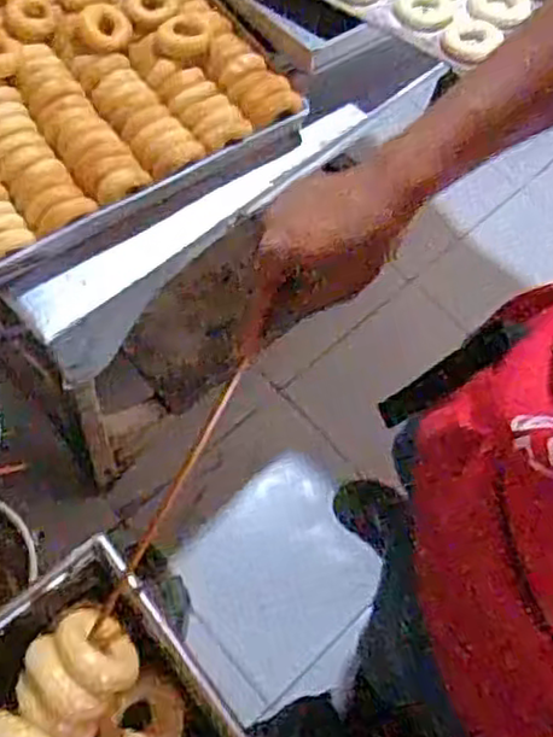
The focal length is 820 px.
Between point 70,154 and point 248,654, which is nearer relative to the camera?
point 70,154

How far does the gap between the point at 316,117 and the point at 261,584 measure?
872mm

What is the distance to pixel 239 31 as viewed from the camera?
3.272 feet

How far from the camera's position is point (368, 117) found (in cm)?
107.9

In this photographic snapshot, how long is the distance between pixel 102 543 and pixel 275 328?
0.896 meters

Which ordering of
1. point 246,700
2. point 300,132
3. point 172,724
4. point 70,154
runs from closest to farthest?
point 172,724
point 70,154
point 300,132
point 246,700

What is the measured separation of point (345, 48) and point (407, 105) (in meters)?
0.139

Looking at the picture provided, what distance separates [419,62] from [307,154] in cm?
19.2

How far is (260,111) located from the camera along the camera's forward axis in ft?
3.192

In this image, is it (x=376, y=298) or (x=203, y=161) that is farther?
(x=376, y=298)

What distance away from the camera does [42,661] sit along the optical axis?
638mm

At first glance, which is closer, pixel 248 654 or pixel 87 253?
pixel 87 253

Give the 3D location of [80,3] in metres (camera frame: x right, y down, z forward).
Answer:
(-0.252, -0.473, 0.994)

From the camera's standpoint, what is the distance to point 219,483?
1.569 meters

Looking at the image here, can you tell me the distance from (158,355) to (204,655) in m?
0.514

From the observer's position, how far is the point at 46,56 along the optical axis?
96.7 cm

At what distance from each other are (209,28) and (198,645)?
3.344 feet

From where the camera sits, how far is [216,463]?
1.558m

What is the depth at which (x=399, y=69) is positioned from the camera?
1.042 meters

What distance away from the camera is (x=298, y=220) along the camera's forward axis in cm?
133.1

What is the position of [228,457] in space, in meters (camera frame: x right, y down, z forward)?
(-0.091, 0.162, 1.563)

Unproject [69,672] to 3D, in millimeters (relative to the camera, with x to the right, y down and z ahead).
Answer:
(-157, 226, 642)

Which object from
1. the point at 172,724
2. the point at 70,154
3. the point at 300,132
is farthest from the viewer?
the point at 300,132
